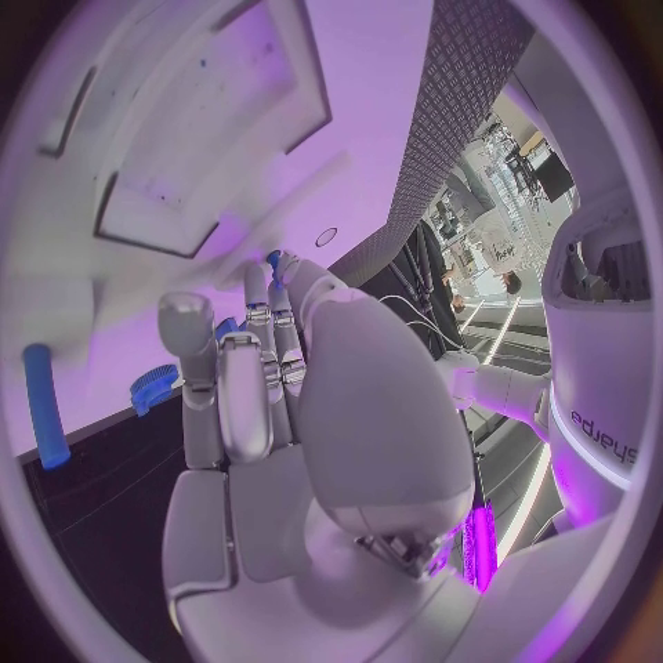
I want the one farther from the camera, point [228, 156] or point [330, 169].

point [330, 169]

What depth does the camera see point [457, 155] at in millimeters? Roughly is fine.

143mm

What is the depth value of point [344, 257] in millimeters? Roughly is fine.

268mm

